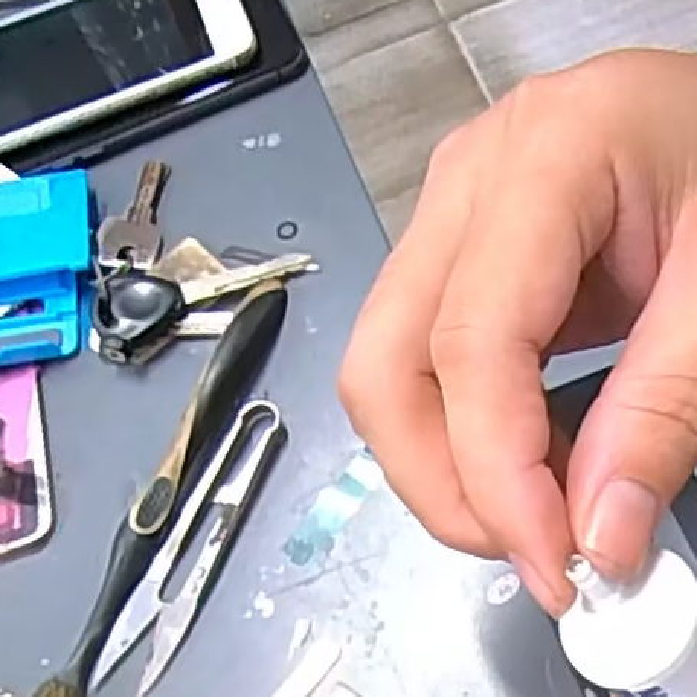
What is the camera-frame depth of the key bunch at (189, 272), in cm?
38.2
